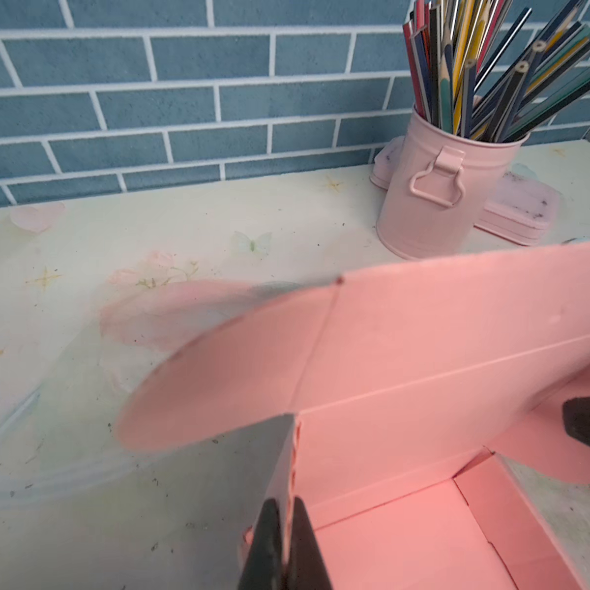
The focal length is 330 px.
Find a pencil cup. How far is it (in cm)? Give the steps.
Location: (448, 170)
Endpoints: (394, 174), (484, 202)
Size in the image = sqrt((484 - 394)^2 + (202 - 174)^2) = 94 px
True size ≈ 8.3 cm
Depth = focal length * true size / size in the image = 330 * 8.3 / 94 = 29.1 cm
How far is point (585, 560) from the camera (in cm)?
20.2
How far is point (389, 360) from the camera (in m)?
0.07
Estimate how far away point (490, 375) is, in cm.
10.6
